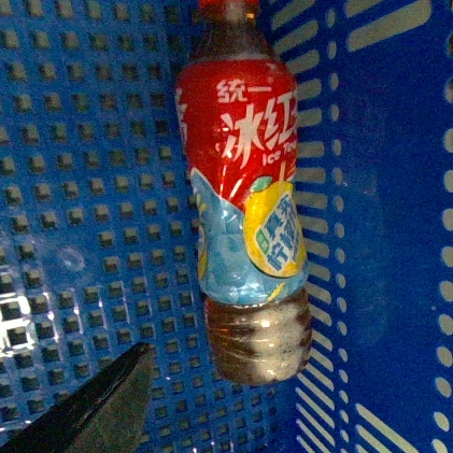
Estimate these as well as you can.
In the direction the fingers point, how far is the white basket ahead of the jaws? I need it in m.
I don't see the white basket anywhere in the frame.
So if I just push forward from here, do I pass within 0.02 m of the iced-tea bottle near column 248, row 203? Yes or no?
no
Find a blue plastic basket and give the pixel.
column 42, row 163
